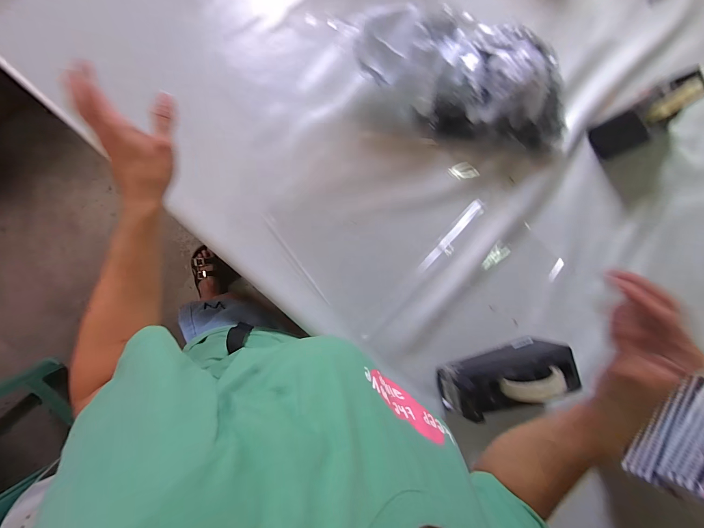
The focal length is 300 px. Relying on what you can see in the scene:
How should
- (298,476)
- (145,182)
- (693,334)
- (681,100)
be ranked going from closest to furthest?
(298,476) → (693,334) → (145,182) → (681,100)

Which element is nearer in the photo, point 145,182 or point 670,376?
point 670,376

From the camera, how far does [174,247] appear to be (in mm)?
1148

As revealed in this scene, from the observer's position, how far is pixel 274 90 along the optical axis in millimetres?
521

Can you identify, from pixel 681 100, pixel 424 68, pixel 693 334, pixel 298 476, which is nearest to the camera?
pixel 298 476

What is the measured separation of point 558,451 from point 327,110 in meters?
0.566

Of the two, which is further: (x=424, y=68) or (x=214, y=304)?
(x=214, y=304)

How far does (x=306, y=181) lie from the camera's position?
52.1 centimetres

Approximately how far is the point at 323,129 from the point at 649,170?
661 millimetres

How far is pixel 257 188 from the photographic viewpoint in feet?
1.653

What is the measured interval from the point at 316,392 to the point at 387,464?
6.6cm

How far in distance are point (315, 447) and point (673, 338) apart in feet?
0.906

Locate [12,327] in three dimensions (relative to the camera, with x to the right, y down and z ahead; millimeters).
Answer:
(-1259, 234, 1118)

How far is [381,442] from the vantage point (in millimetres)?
214

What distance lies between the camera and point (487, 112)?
20.90 inches

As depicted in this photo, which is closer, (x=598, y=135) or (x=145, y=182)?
(x=145, y=182)

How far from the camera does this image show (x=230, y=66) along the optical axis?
0.503 m

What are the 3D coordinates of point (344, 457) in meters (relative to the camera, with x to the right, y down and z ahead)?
(-0.004, 0.116, 0.182)

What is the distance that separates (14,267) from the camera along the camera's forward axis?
1.101 meters

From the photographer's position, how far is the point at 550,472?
1.019ft

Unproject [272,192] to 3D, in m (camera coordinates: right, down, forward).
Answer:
(-0.134, -0.121, 0.510)

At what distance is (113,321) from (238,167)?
30.0 cm

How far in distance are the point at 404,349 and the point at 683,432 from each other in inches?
17.42
